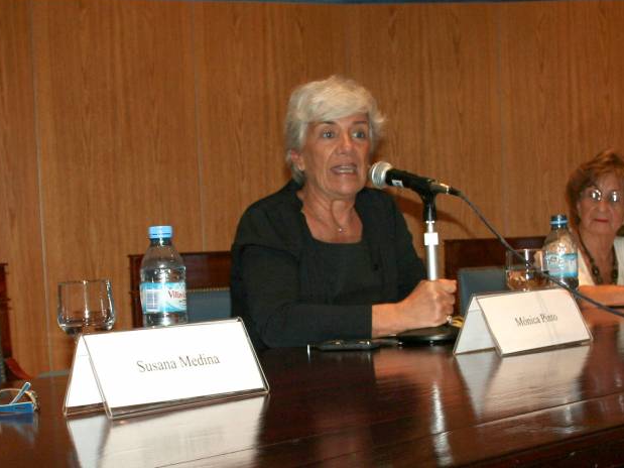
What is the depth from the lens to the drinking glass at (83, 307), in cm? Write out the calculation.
Edges: (56, 307), (115, 307)
Real size across the line of sight: about 9.5 cm
Size in pixels = 115 - 56 = 59 px
Focal length: about 1120 px
Distance from the camera = focal length * real size / size in pixels = 1120 * 9.5 / 59 = 180.3 cm
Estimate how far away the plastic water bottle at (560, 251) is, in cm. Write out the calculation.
Edges: (561, 214), (560, 284)
Real size across the line of sight: about 16.6 cm
Size in pixels = sqrt((561 - 560)^2 + (284 - 214)^2) = 70 px
Distance from the camera = focal length * real size / size in pixels = 1120 * 16.6 / 70 = 265.6 cm
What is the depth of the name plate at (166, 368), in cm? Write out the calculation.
Edges: (64, 398), (265, 376)
Real size across the line of sight: about 27.7 cm
Size in pixels = sqrt((265 - 64)^2 + (398 - 376)^2) = 202 px
Distance from the camera = focal length * real size / size in pixels = 1120 * 27.7 / 202 = 153.6 cm
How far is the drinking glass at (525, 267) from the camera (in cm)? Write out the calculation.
Edges: (525, 248), (525, 290)
Real size across the line of sight: about 9.4 cm
Size in pixels = 290 - 248 = 42 px
Distance from the camera = focal length * real size / size in pixels = 1120 * 9.4 / 42 = 250.7 cm
